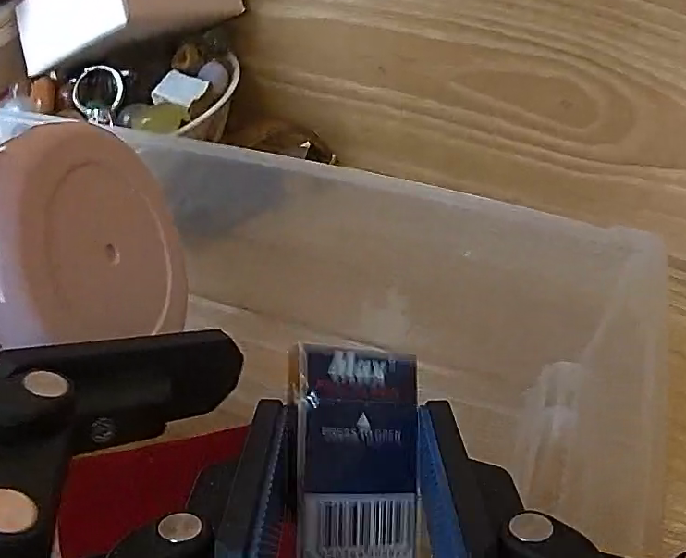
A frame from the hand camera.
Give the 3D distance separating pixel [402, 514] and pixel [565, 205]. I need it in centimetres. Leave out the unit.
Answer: 17.3
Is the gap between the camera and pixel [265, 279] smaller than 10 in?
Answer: yep
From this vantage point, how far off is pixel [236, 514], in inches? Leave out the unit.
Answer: 3.3
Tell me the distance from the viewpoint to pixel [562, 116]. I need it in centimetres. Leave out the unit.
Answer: 21.1
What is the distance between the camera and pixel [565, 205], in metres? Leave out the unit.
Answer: 0.236
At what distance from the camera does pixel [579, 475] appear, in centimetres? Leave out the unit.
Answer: 14.0
